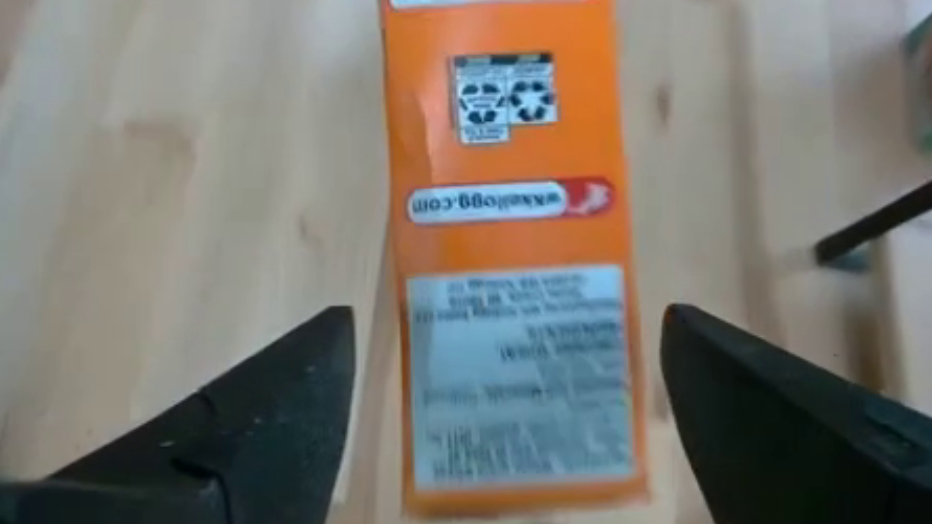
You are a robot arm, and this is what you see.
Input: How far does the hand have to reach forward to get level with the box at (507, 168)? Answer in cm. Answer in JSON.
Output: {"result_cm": 1.6}
